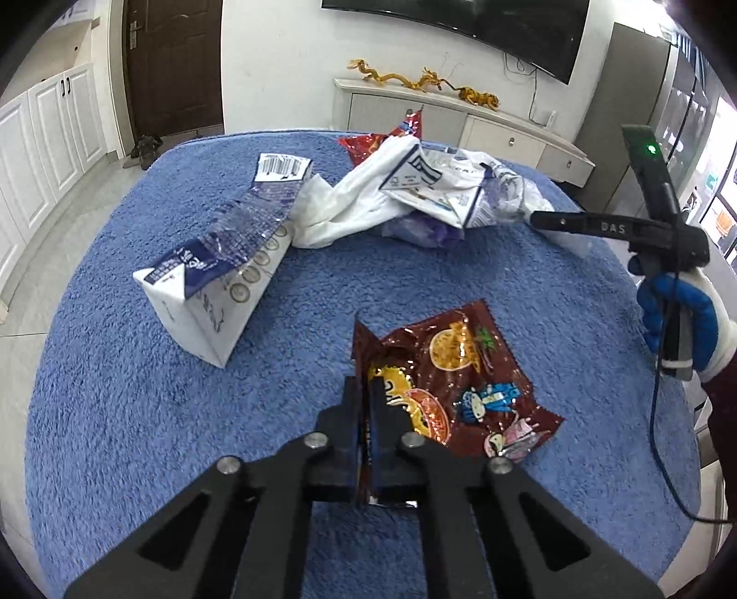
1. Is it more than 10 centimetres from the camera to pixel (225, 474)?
Nope
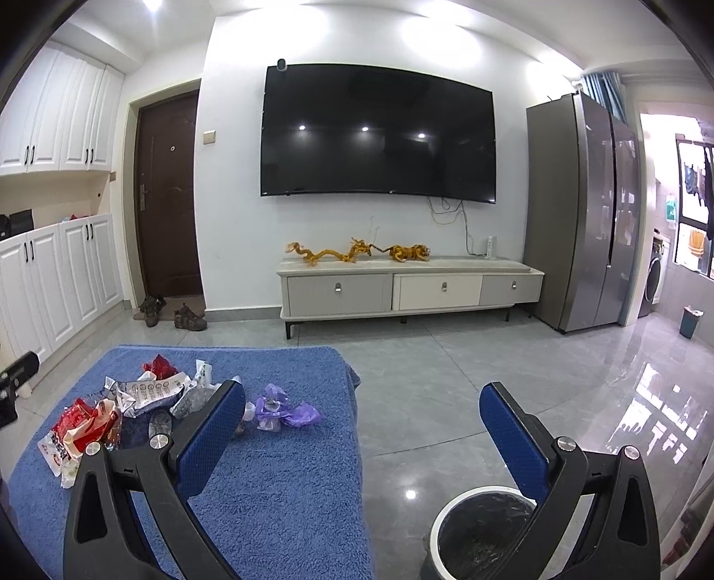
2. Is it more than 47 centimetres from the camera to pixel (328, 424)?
Nope
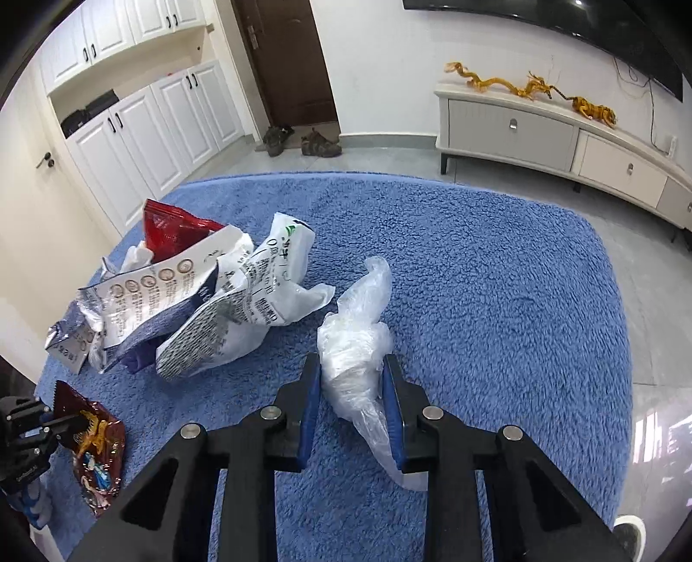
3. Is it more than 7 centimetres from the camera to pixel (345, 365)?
Yep
